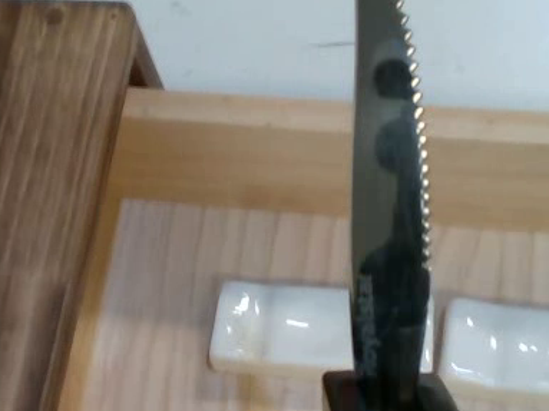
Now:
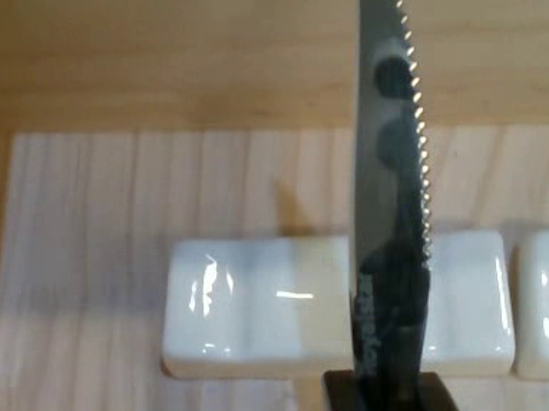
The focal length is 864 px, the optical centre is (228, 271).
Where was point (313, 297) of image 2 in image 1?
[309, 326]
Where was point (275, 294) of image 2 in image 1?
[286, 321]
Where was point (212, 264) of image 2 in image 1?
[246, 297]
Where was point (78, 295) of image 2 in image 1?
[155, 310]
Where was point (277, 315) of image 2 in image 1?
[286, 336]
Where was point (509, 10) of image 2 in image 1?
[443, 162]
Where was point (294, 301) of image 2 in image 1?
[297, 327]
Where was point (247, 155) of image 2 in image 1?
[276, 228]
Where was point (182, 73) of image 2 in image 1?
[240, 175]
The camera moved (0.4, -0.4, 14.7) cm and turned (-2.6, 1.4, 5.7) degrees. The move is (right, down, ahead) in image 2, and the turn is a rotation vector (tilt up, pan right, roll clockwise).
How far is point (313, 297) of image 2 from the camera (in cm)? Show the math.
Match in image 1: (309, 326)
Lens distortion: small
Corrected for the turn = (309, 326) rotated by (2.6, -1.4, -5.7) degrees = (291, 279)
Parallax in x = 291 - 313 = -22 px
Pixels from centre = 291 - 228 = 63 px
Depth = (focal length * move right - pixels from centre * move ahead) / parallax = (864 * 0.4 - 63 * 14.7) / (-22) = (345.6 - 926.1) / (-22) = -580.5 / (-22) = 26.4 cm
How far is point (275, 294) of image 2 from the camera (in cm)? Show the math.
Match in image 1: (286, 321)
Lens distortion: small
Corrected for the turn = (286, 321) rotated by (2.6, -1.4, -5.7) degrees = (268, 277)
Parallax in y = 277 - 294 = -17 px
Pixels from centre = 277 - 271 = 6 px
Depth = (focal length * move down - pixels from centre * move ahead) / parallax = (864 * (-0.4) - 6 * 14.7) / (-17) = (-345.6 - 88.2) / (-17) = -433.8 / (-17) = 25.5 cm
